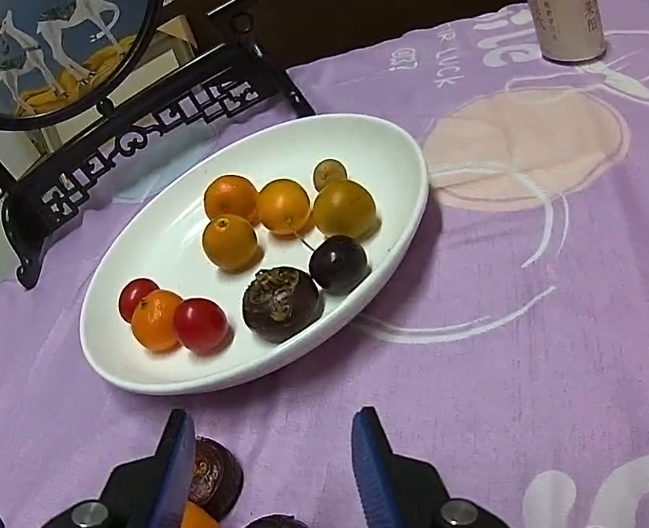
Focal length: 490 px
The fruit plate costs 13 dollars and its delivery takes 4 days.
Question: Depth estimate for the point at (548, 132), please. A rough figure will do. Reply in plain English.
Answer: The point at (548, 132) is at a depth of 0.31m.

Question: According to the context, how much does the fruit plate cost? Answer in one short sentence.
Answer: The fruit plate costs 13 dollars.

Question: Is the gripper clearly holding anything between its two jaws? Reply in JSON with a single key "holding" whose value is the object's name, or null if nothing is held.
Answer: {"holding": null}

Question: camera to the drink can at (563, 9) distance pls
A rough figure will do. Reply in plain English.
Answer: The depth of the drink can at (563, 9) is 0.33m.

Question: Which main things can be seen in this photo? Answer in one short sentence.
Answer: There is an oval white plate of small fruits, a purple patterned cloth, a black ornamental stand with a picture, a pale cylindrical container, some items near the bottom edge and two gripper jaws.

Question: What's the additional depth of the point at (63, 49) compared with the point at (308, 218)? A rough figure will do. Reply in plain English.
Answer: The range offset of the point at (63, 49) beyond the point at (308, 218) is 0.10m.

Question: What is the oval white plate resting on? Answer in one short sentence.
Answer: The oval white plate is resting on a purple patterned cloth.

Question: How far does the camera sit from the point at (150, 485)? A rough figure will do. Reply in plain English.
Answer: Seen from the camera, the point at (150, 485) lies at a depth of 0.08m.

